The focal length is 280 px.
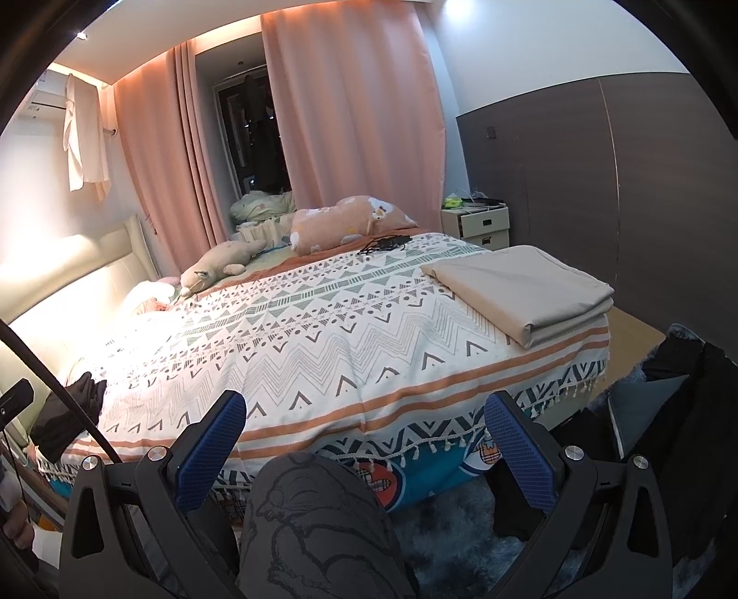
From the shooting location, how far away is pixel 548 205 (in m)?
1.360

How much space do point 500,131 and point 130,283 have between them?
2595 mm

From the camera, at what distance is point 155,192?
1.553m

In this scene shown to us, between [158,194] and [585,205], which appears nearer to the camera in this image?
[585,205]

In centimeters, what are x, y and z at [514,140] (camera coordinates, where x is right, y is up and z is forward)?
(92.5, 105.0, 139.1)

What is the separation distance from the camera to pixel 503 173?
1.632 meters

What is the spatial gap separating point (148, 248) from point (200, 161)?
747mm

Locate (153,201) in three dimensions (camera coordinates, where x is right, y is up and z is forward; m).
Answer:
(-1.470, 0.775, 1.554)

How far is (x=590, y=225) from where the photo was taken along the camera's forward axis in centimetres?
110.3

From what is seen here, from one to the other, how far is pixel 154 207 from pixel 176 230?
25.1 centimetres

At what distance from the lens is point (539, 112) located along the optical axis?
1.091m

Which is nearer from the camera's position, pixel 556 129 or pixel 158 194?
pixel 556 129

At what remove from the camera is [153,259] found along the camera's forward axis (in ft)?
5.706

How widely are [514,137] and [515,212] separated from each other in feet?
1.663

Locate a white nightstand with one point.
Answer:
[478, 224]

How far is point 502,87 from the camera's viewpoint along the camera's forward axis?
1.261 m

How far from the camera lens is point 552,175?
123.1 cm
